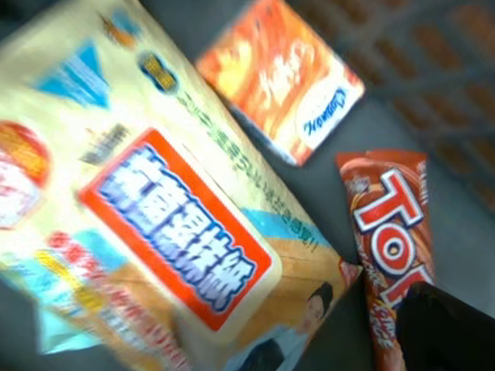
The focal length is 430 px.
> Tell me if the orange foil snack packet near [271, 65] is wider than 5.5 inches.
Nope
